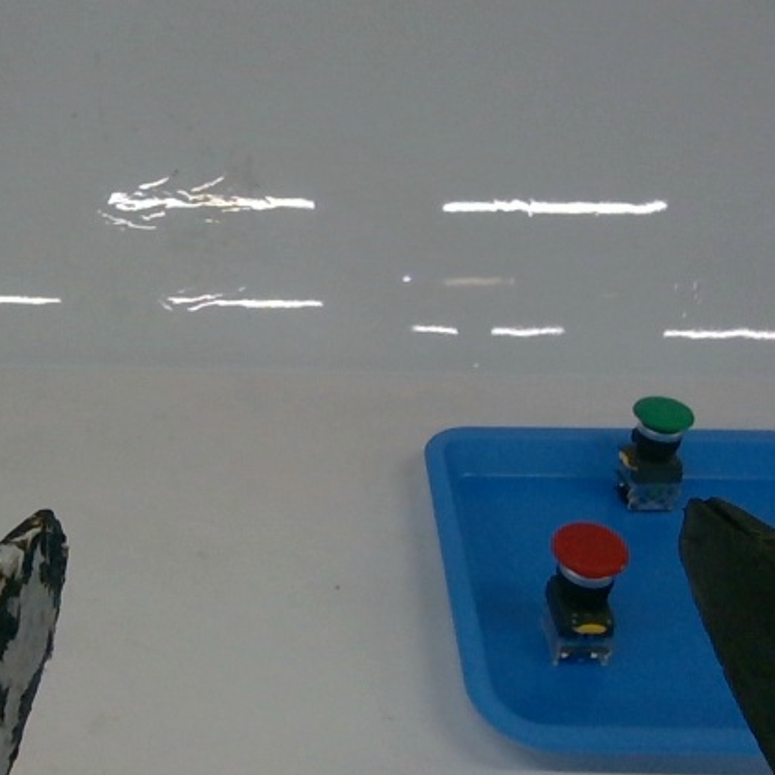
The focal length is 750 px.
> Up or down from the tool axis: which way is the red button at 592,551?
down
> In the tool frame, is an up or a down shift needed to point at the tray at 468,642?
down
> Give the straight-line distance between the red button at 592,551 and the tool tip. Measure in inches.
12.8
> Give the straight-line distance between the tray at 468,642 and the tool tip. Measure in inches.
12.8
